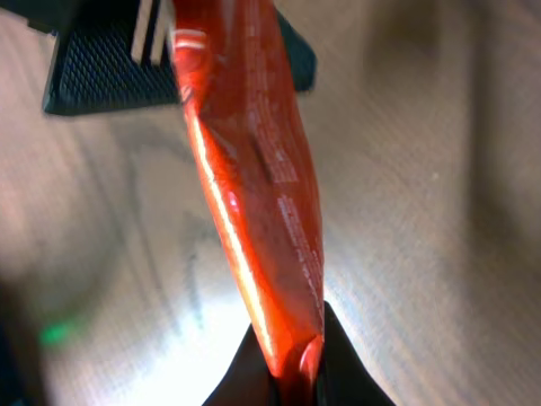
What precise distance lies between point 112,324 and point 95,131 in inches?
5.69

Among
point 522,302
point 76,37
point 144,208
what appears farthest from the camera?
point 144,208

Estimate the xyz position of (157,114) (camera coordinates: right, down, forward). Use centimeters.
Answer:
(-8.2, -6.4, 26.9)

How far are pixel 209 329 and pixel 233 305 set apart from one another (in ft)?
0.074

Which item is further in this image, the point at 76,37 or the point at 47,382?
the point at 47,382

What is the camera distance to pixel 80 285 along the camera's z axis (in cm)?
26.8

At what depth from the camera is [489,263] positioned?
0.180 metres

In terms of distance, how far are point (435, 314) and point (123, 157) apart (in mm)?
231

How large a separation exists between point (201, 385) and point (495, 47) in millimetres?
260

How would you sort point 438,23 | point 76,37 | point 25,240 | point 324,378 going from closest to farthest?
point 324,378 → point 76,37 → point 438,23 → point 25,240

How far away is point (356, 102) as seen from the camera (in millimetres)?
218

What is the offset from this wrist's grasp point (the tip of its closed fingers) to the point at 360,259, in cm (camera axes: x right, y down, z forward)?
(4.6, -0.3, 10.8)

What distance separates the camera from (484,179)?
0.187 meters

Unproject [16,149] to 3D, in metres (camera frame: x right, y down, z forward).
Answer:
(-0.213, -0.045, 0.315)

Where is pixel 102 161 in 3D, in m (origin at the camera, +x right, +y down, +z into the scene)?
(-0.126, -0.031, 0.280)

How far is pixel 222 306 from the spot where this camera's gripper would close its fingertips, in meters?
0.139

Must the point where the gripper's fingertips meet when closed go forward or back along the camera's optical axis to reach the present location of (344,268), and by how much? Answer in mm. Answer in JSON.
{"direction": "forward", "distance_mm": 110}

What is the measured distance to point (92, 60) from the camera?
0.308 feet

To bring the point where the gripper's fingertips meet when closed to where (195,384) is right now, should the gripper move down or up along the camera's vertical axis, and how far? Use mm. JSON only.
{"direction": "down", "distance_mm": 76}

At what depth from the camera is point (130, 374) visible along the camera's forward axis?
242 millimetres

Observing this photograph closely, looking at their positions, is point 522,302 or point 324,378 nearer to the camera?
point 324,378

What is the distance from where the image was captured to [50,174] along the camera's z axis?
296 mm

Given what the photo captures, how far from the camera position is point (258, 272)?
0.069 m

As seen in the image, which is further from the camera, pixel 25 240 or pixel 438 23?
pixel 25 240

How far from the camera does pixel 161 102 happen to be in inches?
4.10

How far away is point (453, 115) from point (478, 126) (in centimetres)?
1.4

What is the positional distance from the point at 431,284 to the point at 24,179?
12.38 inches
